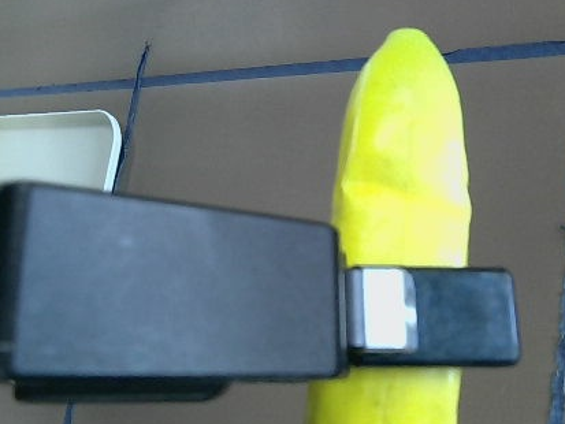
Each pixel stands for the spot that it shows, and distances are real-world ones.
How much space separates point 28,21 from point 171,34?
254 mm

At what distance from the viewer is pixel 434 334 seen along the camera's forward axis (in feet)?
0.383

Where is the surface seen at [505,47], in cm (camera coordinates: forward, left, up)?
(39.7, -14.1, 10.4)

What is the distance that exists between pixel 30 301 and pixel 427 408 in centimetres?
7.9

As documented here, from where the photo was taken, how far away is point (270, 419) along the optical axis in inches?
17.45

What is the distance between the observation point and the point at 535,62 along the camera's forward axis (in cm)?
38.4

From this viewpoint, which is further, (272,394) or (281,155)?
(281,155)

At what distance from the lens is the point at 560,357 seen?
1.126 ft

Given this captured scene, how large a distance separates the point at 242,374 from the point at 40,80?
67.8cm

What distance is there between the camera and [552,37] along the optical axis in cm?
38.1

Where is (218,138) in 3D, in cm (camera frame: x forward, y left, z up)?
(52.7, 5.3, 6.1)

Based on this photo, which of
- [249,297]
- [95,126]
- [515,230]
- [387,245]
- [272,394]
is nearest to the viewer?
[249,297]

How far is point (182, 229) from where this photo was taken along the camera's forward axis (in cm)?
9.9

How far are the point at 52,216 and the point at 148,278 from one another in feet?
0.053

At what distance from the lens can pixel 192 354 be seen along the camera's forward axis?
0.095m

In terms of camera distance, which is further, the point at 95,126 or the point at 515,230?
the point at 95,126

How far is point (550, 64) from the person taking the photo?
0.378m

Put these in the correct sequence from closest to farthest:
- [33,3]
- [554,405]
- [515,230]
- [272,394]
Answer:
[554,405] → [515,230] → [272,394] → [33,3]

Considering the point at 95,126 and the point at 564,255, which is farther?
the point at 95,126

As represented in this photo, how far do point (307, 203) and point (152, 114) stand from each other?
0.199 metres

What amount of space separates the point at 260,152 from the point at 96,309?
41.2cm

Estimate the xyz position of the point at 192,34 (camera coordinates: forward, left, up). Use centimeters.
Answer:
(57.1, 8.1, 15.9)

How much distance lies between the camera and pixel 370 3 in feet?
1.523
